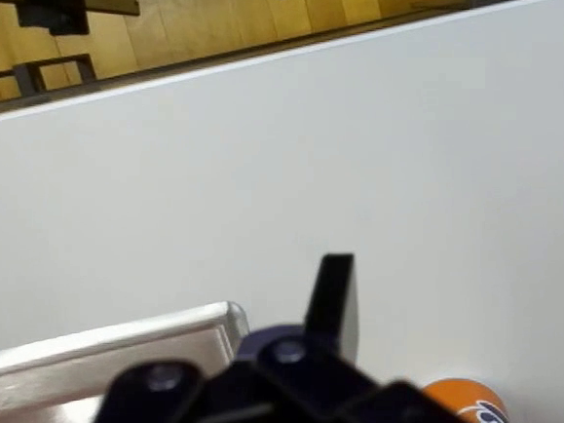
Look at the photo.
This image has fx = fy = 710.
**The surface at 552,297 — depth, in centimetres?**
Close to 34.1 cm.

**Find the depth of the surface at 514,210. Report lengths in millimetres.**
The surface at 514,210 sits about 331 mm away.

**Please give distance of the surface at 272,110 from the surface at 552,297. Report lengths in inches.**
~6.5 in

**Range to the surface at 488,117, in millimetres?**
Its depth is about 321 mm.

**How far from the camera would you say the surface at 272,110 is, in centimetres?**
Roughly 33.5 cm from the viewpoint.

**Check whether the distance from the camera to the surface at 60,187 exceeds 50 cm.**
no

